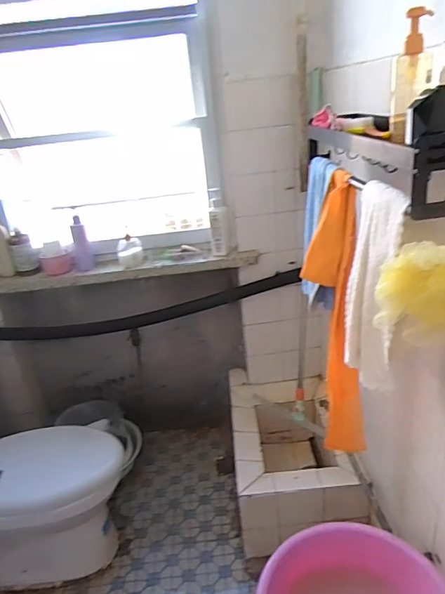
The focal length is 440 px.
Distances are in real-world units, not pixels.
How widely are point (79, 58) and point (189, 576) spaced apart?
7.910ft

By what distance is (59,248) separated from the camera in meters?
1.94

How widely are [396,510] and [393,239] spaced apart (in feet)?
2.97

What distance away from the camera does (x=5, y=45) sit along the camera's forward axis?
167.5 cm

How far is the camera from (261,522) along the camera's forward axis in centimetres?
149.8

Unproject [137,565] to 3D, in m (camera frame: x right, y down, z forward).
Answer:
(-0.328, 1.040, 1.711)

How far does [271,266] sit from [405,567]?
1162 mm

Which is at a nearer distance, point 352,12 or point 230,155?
point 352,12

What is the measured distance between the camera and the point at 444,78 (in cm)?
61.5

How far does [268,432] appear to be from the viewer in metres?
2.00

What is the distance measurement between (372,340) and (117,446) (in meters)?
1.21

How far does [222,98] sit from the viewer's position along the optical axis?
1605 millimetres

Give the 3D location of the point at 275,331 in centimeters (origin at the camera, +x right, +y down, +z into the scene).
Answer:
(23.0, 14.7, 191.3)

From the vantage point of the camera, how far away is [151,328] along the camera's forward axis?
2123 millimetres

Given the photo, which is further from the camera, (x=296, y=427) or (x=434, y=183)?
(x=296, y=427)

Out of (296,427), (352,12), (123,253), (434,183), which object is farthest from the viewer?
(296,427)

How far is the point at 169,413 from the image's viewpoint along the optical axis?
94.27 inches

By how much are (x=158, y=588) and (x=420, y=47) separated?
1.80m

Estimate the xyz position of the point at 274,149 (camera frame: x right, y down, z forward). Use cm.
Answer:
(18.8, -53.6, 161.0)

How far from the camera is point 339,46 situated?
1.33 m

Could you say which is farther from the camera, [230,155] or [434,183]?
[230,155]

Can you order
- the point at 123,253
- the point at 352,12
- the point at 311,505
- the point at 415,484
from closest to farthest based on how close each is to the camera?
the point at 415,484, the point at 352,12, the point at 311,505, the point at 123,253

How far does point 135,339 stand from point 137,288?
0.29m
